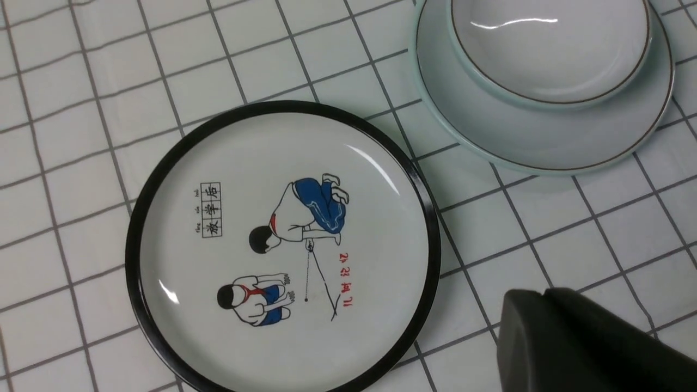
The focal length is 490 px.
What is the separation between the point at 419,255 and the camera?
1.010ft

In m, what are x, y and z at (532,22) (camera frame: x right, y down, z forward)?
(0.131, -0.129, 0.354)

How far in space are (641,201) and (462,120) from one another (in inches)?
5.30

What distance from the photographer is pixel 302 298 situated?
0.307m

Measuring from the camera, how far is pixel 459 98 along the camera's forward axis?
0.337 m

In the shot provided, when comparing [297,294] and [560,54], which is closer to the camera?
[297,294]

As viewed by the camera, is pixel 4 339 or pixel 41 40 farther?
pixel 41 40

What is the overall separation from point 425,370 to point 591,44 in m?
0.242

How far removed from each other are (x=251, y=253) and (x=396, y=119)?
0.136 m

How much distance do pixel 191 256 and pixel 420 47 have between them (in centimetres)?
20.6

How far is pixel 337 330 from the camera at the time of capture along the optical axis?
302 millimetres

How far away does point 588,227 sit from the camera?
13.01 inches

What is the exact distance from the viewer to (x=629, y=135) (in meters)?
0.332

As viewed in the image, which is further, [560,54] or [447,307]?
[560,54]

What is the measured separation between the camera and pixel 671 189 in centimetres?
33.9

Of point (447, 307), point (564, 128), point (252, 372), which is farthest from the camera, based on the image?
point (564, 128)

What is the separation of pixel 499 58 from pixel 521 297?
0.272 m

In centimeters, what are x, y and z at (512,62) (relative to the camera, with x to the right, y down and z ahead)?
(11.3, -9.7, 34.2)

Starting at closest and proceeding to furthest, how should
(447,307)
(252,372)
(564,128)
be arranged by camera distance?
(252,372) → (447,307) → (564,128)

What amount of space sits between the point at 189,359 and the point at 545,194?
250mm

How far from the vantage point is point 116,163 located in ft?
1.090

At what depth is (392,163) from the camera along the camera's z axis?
1.044ft

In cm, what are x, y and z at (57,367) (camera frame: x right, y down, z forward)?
(-17.7, 10.0, 29.9)
